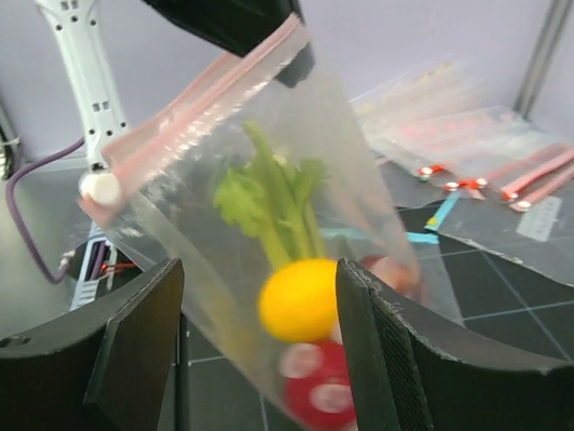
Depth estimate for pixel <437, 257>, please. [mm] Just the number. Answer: 568
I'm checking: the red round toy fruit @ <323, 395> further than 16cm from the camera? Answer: yes
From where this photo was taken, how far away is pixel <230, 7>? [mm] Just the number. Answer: 200
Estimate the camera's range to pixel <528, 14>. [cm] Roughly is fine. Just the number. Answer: 79
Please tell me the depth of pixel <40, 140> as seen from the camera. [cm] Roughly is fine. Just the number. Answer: 75
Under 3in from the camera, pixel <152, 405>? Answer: no
